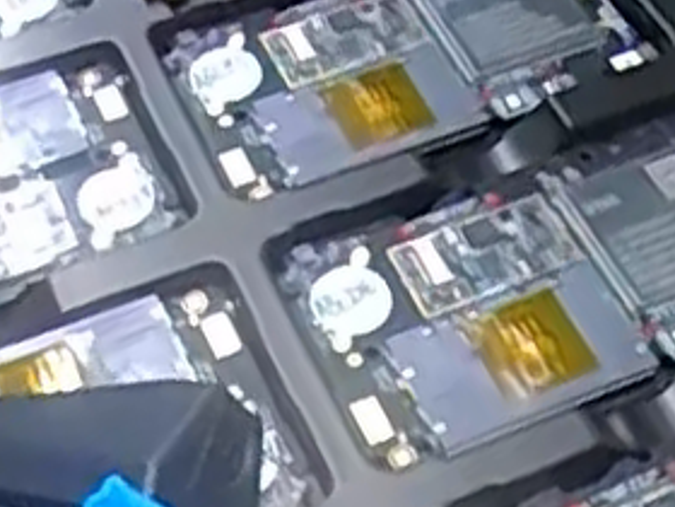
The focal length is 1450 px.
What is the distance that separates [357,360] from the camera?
358 mm

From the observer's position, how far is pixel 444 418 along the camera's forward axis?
344 mm

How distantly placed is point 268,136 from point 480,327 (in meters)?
0.083

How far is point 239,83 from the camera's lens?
1.348 ft

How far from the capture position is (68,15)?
1.367ft

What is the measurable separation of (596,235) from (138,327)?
11.9cm

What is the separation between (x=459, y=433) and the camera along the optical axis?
341 mm

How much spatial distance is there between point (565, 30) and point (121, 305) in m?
0.151

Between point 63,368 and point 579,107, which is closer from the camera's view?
point 63,368

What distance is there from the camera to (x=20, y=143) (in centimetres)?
39.3

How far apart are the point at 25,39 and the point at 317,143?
0.091 metres

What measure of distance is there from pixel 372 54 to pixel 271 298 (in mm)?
88

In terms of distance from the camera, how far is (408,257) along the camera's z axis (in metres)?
0.374

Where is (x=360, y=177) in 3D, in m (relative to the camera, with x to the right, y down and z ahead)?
(0.006, -0.020, 0.385)

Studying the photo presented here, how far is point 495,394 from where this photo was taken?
34.8 centimetres

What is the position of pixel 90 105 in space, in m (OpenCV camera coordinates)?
(-0.069, -0.041, 0.402)

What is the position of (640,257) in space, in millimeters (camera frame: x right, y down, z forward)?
(76, 1, 373)

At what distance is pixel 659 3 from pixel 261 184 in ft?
0.424

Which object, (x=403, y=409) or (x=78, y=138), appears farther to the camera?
(x=78, y=138)

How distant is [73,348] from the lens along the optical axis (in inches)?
14.03

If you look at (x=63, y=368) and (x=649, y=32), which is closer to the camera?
(x=63, y=368)
